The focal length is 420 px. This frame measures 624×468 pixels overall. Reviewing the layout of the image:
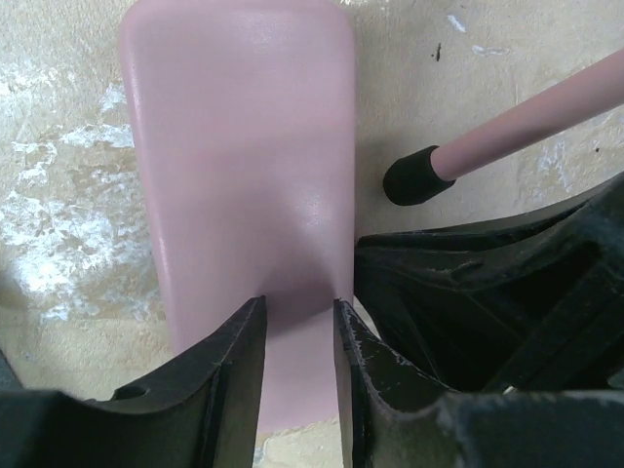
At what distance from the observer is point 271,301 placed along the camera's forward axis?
15.0 cm

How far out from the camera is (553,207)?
0.125 metres

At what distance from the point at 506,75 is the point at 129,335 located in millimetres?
193

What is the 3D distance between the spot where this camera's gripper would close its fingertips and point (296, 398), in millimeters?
44

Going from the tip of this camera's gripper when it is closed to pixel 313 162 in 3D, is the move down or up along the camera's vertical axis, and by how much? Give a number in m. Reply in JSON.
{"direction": "up", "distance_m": 0.049}

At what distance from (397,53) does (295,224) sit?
0.079m

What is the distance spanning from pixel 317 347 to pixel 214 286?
4.8cm

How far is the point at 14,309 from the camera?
0.528ft

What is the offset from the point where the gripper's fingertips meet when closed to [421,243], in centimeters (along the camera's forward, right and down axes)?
(0.1, 4.4, -2.2)

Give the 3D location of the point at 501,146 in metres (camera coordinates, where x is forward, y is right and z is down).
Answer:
(0.132, 0.061, -0.028)

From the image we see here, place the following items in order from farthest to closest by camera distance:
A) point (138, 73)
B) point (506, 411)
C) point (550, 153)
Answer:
1. point (550, 153)
2. point (138, 73)
3. point (506, 411)

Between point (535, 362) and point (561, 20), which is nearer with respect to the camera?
point (535, 362)

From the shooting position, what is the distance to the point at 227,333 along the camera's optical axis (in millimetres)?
106

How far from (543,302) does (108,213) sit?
144 mm

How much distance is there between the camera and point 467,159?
0.143 meters

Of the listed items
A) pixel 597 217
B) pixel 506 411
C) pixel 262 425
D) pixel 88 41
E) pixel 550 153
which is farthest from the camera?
pixel 550 153

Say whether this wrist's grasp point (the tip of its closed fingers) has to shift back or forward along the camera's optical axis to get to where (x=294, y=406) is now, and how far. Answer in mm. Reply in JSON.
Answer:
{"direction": "forward", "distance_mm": 19}

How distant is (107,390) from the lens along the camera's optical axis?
183mm

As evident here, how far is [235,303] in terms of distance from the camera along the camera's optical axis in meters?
0.147

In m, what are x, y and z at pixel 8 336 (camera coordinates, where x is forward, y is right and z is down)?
(0.164, -0.119, 0.040)

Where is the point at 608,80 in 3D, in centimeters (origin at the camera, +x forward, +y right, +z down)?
(10.5, 7.6, -3.9)

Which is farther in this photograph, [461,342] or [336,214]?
[336,214]

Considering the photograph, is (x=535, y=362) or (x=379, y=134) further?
(x=379, y=134)

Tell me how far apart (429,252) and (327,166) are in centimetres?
4.4

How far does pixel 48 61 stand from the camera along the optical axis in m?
0.135

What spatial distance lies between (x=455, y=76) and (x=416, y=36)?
0.024 meters

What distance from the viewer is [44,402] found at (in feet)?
0.108
